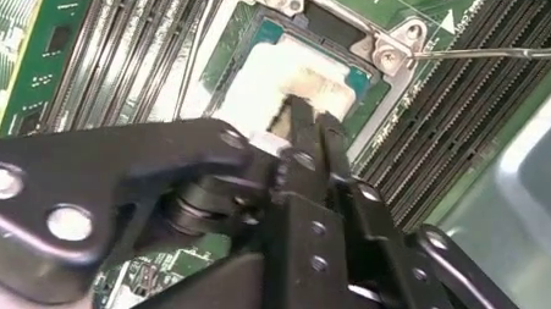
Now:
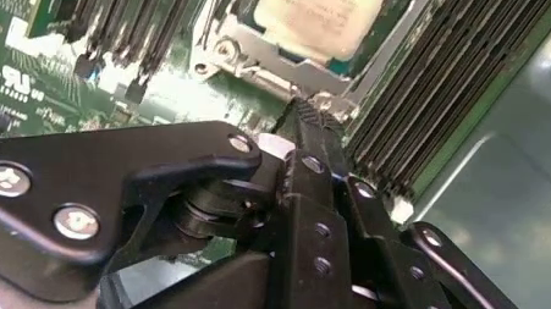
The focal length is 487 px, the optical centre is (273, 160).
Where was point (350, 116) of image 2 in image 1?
hidden
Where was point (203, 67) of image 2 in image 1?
hidden
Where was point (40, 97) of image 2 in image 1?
hidden
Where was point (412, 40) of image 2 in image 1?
[379, 140]
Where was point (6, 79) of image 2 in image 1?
out of view
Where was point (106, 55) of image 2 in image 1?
hidden
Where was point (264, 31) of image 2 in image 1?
hidden
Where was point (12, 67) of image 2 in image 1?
out of view
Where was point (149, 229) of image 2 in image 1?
on the gripper
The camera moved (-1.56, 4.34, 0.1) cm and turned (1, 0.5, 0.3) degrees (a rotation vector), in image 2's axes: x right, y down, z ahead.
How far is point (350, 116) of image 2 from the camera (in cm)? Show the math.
In image 1: hidden, so can't triangulate
Estimated depth ≈ 20.9 cm
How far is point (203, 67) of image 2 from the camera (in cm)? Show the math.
In image 1: hidden, so can't triangulate
Estimated depth ≈ 19.7 cm
